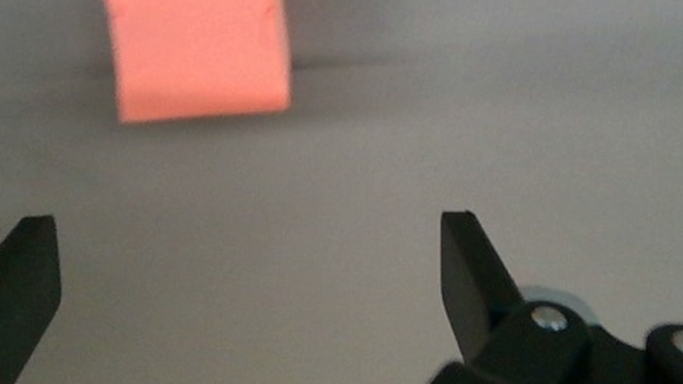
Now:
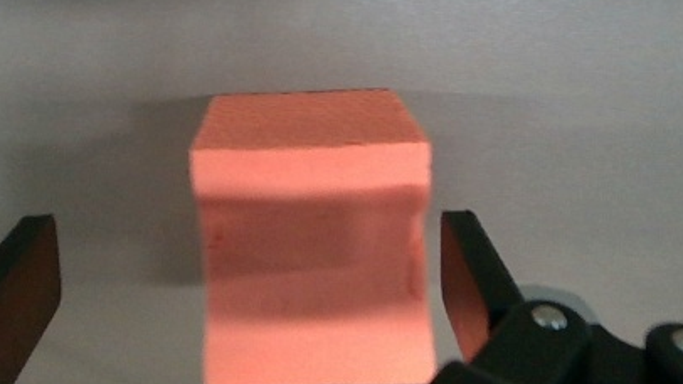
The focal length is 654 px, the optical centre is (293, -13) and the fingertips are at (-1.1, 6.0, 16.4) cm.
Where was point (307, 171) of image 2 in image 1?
out of view
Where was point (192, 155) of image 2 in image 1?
out of view
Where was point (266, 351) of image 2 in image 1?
[164, 92]
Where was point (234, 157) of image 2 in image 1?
out of view
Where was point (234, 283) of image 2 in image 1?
[137, 45]
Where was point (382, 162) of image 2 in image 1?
out of view
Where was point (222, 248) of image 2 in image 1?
[126, 20]
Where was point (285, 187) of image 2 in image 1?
out of view
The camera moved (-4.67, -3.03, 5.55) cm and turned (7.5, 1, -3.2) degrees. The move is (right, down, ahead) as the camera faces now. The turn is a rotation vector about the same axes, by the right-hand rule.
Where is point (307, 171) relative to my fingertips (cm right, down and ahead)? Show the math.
Match in image 1: out of view, so can't triangulate
Estimated depth ≈ 16.1 cm
Right of the camera = (x - centre x) · depth / focal length = (307 - 293) · 16.1 / 654 = 0.3 cm
Down from the camera = (y - centre y) · depth / focal length = (171 - (-13)) · 16.1 / 654 = 4.5 cm
From the fingertips = (right, down, depth) - fingertips = (0.3, 4.5, 16.1) - (-1.1, 6.0, 16.4) = (1.4, -1.5, -0.3) cm
If I closed now, would that point be between the fingertips? maybe
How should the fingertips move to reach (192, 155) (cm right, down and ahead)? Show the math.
Match in image 1: out of view, so can't triangulate
Estimated depth ≈ 16.3 cm
Right of the camera = (x - centre x) · depth / focal length = (192 - 293) · 16.3 / 654 = -2.5 cm
Down from the camera = (y - centre y) · depth / focal length = (155 - (-13)) · 16.3 / 654 = 4.2 cm
From the fingertips = (right, down, depth) - fingertips = (-2.5, 4.2, 16.3) - (-1.1, 6.0, 16.4) = (-1.4, -1.8, -0.1) cm
If I closed now, would that point be between the fingertips? maybe
